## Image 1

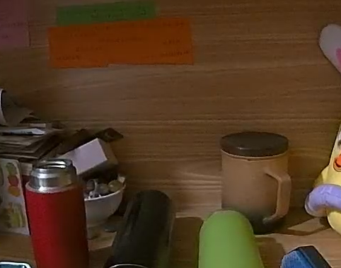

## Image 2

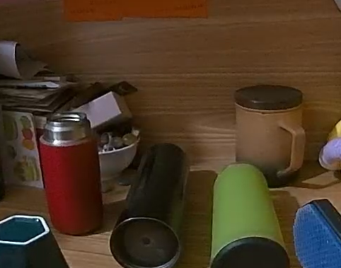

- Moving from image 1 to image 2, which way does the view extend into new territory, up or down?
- down
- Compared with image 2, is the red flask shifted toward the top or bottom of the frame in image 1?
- bottom
